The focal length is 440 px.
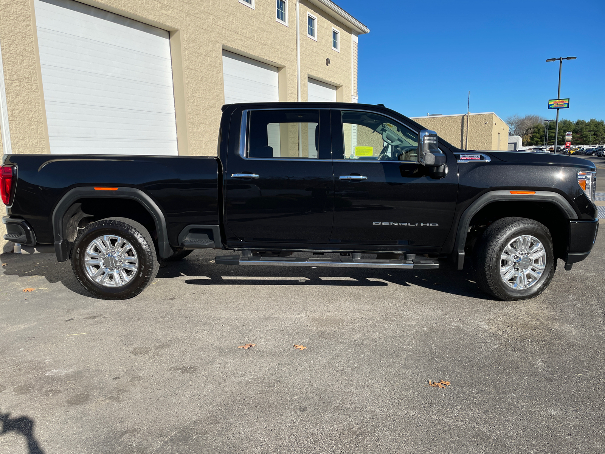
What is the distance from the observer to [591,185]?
4594 mm

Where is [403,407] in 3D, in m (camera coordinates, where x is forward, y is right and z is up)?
(2.76, 0.64, -1.14)

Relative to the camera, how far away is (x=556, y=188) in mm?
4461

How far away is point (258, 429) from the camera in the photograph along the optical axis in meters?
2.54

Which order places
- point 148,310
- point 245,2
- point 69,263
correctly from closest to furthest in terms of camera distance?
point 148,310
point 69,263
point 245,2

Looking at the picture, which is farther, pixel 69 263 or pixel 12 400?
pixel 69 263

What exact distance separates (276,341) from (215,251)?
13.3ft

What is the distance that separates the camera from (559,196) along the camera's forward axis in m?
4.47

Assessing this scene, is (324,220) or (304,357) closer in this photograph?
(304,357)

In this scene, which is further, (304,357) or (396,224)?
(396,224)

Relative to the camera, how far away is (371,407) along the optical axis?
2764mm

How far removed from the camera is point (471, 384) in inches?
119

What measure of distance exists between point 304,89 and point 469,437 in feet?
46.4

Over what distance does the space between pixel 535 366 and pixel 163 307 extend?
3494 millimetres

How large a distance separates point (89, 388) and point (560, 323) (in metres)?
4.04

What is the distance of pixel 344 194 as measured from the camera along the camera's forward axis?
181 inches

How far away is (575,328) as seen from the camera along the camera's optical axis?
13.0 ft

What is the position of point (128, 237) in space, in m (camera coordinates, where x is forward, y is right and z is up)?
(4.67, -1.86, -0.12)

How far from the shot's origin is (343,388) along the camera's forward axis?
9.78 ft

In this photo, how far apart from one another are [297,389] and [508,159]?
3.22 meters

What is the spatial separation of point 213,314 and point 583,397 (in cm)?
315

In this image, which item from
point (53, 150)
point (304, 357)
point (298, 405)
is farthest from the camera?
point (53, 150)

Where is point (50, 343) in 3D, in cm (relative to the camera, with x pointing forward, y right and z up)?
(373, -215, -100)
